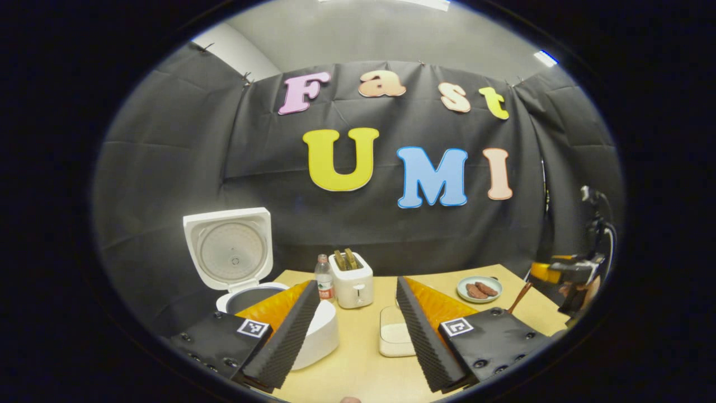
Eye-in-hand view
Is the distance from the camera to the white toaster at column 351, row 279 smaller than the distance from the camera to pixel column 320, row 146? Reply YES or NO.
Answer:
YES
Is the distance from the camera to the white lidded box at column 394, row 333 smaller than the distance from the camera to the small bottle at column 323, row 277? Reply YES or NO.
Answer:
YES
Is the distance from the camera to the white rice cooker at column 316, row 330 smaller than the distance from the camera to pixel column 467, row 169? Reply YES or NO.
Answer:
YES
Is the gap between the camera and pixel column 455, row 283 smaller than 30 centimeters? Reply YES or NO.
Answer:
NO
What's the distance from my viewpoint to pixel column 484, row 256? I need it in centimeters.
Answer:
It's 81.9 centimeters away.
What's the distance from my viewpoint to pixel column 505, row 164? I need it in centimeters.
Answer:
Somewhere near 73.1 centimeters.
